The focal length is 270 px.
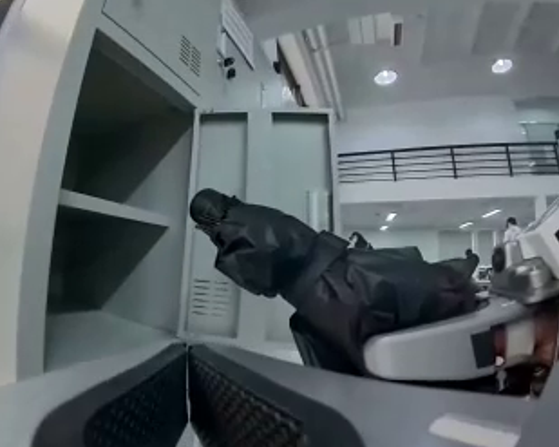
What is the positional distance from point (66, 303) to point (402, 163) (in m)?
6.44

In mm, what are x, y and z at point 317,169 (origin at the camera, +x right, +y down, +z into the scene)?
(69, -95, 497)

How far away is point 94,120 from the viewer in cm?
49.3

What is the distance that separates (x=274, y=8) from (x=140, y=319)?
6.667 ft

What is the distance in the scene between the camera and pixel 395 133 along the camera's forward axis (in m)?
5.85

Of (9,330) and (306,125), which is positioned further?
(306,125)

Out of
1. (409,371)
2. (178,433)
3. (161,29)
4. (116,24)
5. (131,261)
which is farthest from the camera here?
(131,261)

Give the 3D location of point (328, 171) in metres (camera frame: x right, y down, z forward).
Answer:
(0.088, -0.092, 0.498)

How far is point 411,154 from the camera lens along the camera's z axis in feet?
19.13

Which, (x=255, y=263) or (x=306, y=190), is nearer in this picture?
(x=255, y=263)

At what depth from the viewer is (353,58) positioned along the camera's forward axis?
500.8cm

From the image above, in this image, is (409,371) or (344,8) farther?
(344,8)

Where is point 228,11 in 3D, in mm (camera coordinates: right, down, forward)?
(-103, -592, 643)

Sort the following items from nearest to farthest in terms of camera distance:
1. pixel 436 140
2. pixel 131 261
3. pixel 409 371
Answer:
pixel 409 371 < pixel 131 261 < pixel 436 140

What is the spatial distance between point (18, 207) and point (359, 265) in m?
0.31

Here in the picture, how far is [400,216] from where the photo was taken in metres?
5.85

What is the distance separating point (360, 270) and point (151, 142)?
0.51 m

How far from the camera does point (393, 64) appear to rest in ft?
16.31

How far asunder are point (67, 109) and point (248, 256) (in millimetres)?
248

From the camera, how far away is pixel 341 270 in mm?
192

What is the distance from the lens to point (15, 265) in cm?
17.7

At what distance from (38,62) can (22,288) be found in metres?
0.30

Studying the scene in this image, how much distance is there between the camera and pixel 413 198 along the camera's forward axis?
5584mm
